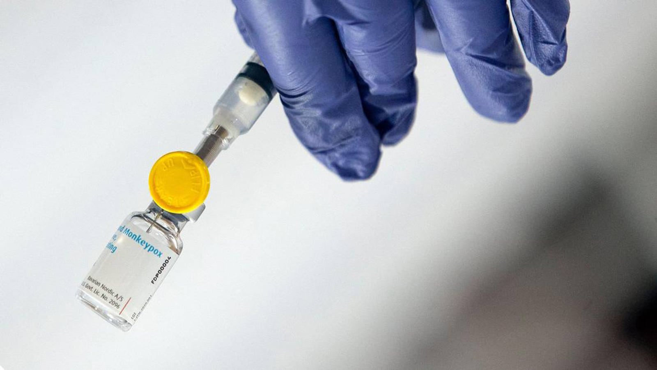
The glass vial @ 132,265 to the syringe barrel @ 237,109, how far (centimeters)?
roughly 4.8 centimeters
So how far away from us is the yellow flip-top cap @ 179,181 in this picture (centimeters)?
roughly 16.3 centimeters
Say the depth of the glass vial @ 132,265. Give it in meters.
roughly 0.169 meters
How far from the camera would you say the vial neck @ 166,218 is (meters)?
roughly 0.178 meters
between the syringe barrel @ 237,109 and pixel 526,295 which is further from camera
pixel 526,295
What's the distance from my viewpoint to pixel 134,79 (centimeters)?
roughly 20.0 centimeters
